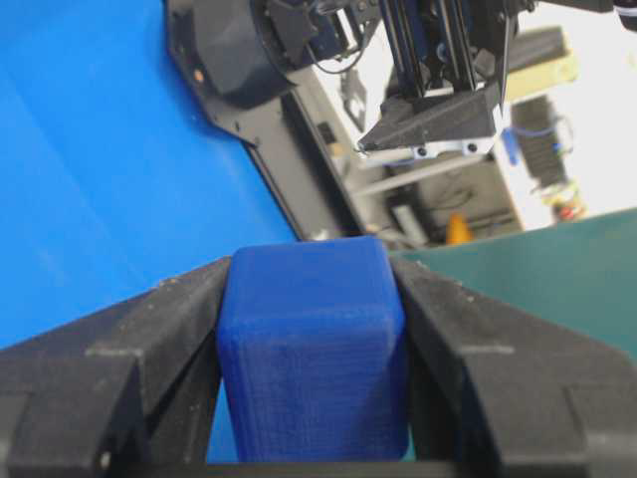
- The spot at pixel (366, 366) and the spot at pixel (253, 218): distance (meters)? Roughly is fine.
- Roughly 0.62 m
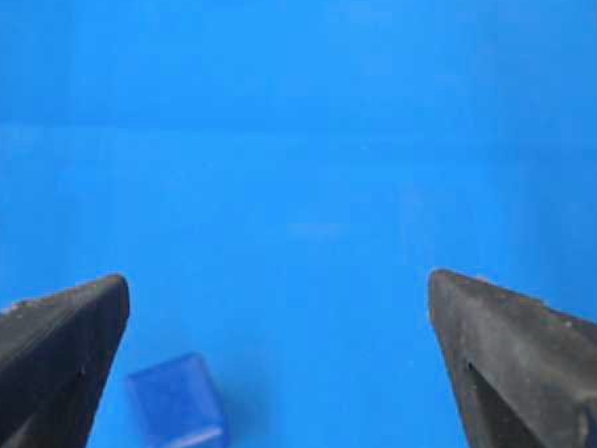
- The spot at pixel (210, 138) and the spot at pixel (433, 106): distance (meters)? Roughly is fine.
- Roughly 0.14 m
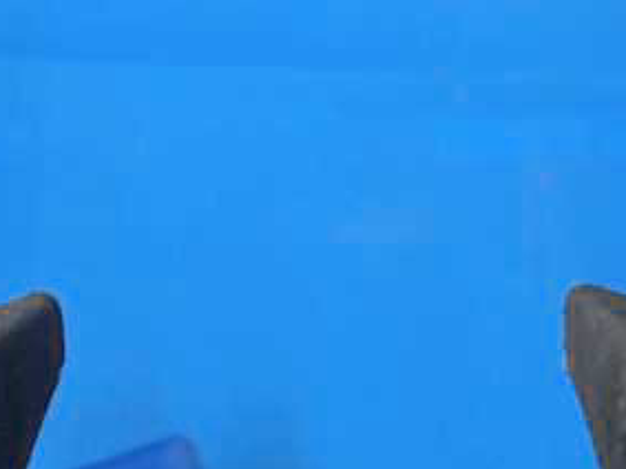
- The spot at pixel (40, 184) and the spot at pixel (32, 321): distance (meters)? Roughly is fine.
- Roughly 0.35 m
